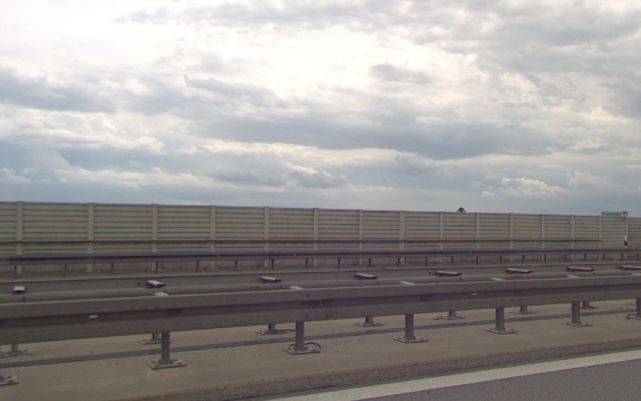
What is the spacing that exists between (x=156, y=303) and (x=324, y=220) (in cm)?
1934

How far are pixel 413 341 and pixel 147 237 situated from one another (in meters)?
16.6

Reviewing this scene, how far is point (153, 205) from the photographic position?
21.9m

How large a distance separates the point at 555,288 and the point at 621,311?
1813mm

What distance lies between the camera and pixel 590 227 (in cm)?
3160

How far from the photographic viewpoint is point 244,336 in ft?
21.9

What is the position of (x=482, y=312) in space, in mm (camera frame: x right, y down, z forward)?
(2151, 1422, 8370)

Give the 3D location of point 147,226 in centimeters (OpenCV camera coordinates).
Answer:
(-571, 85, 2181)

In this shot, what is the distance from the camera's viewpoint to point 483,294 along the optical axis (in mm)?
7156

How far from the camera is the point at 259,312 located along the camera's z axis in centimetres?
586

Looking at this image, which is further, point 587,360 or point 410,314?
point 410,314

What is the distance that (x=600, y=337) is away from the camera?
23.8 feet

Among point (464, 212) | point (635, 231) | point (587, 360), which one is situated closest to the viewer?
point (587, 360)

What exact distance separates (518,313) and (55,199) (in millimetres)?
16402

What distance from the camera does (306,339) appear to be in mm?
6557

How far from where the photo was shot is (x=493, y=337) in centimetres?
683

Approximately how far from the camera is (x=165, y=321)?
5543 millimetres

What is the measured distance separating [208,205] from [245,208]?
1.35 meters

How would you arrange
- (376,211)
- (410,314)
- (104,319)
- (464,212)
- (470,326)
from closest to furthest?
(104,319)
(470,326)
(410,314)
(376,211)
(464,212)

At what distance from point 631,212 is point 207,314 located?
34.2m

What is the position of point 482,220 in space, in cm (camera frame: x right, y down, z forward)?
(728, 84, 2844)

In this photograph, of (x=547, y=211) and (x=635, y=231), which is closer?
(x=547, y=211)
